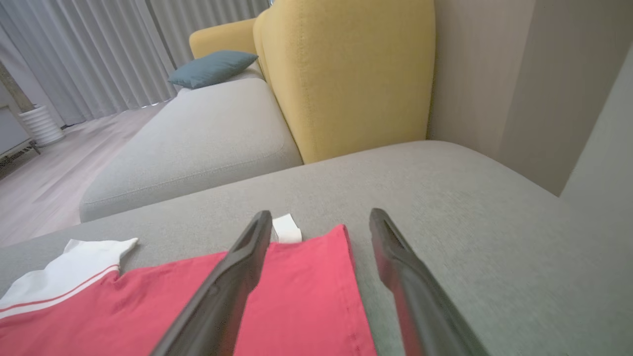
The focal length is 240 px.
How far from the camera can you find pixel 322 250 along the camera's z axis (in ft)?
0.82

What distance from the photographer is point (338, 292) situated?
211 millimetres

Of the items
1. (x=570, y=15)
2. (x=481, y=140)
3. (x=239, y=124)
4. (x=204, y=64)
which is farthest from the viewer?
(x=204, y=64)

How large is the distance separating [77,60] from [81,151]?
5.348 ft

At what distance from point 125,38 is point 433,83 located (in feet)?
12.30

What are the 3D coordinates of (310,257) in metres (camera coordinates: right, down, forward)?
(-0.006, 0.061, 0.248)

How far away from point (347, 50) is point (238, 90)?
33.70 inches

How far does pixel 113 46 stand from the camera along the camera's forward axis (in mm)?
2781

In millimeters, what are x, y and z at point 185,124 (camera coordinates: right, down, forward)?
(-423, -238, 779)

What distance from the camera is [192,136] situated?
0.68 meters

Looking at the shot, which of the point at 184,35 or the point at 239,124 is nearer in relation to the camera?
the point at 239,124

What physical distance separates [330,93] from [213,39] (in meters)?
2.49

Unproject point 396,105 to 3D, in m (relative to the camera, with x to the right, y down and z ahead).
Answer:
(0.172, -0.200, 0.521)

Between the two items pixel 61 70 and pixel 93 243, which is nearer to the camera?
pixel 93 243

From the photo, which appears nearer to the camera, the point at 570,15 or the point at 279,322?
the point at 279,322

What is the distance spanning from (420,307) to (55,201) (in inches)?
78.44

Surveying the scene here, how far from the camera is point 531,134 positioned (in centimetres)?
43.6

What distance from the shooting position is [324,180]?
38.0 centimetres

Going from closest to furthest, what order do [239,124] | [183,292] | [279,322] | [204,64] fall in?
[279,322] → [183,292] → [239,124] → [204,64]

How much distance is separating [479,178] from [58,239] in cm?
64.3

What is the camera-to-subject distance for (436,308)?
0.214 ft

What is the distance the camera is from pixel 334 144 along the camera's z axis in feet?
1.79

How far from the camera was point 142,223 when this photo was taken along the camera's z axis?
0.36 metres
